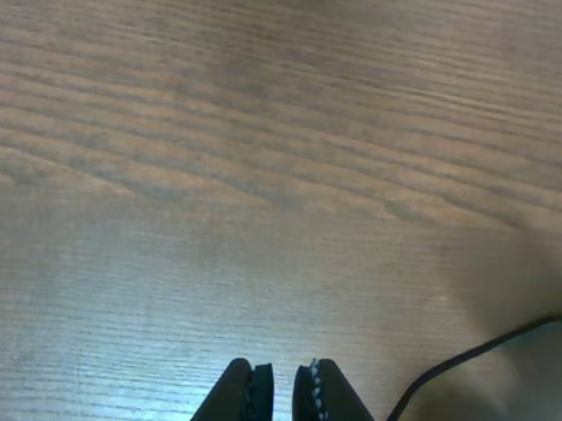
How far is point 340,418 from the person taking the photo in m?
0.068

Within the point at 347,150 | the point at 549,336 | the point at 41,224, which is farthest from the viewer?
the point at 549,336

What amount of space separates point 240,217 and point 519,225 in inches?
8.08

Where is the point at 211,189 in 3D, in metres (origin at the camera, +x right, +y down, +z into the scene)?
(-0.046, -0.014, 0.311)

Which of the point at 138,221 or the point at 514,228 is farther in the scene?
the point at 514,228

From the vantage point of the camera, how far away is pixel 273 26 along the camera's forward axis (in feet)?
1.046

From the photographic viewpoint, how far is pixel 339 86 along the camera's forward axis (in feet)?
1.067

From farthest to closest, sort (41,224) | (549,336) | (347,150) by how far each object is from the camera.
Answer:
(549,336) → (347,150) → (41,224)

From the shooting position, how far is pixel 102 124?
0.986 ft

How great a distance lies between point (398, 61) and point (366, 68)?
2.4 centimetres

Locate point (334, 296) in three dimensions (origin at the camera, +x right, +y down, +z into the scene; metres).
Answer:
(0.037, 0.059, 0.323)

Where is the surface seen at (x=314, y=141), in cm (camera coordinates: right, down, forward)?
(2.3, -4.7, 32.2)

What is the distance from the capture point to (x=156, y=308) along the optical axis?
0.304m

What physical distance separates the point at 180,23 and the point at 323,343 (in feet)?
0.763

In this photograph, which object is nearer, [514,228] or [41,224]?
[41,224]

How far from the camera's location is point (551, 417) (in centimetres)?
34.8

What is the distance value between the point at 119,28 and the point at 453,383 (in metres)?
0.334

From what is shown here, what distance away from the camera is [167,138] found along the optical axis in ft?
1.006

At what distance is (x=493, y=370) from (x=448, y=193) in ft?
0.441

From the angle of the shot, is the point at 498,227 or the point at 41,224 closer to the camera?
the point at 41,224

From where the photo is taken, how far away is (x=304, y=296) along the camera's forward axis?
319 millimetres

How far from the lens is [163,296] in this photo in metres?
0.305

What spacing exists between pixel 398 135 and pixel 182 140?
5.85 inches
